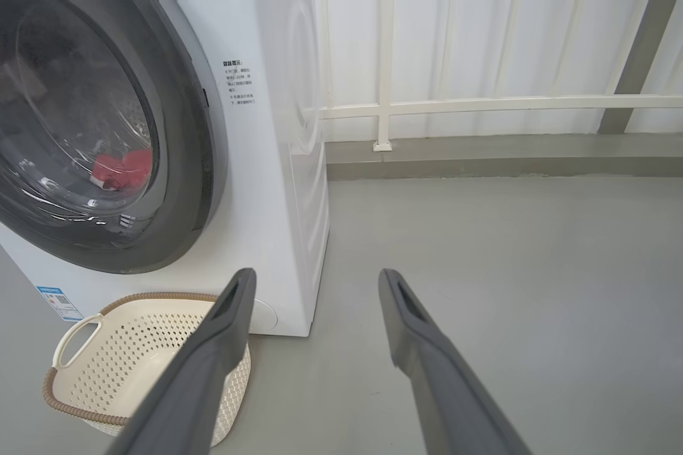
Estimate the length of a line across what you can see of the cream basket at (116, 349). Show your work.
Physical span ≈ 24.0 cm
Edges: (69, 414), (158, 293)
Apparent span = √((158 - 69)² + (414 - 293)²) = 150 px
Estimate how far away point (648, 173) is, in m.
1.04
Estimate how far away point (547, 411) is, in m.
0.49
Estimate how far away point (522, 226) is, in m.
0.90
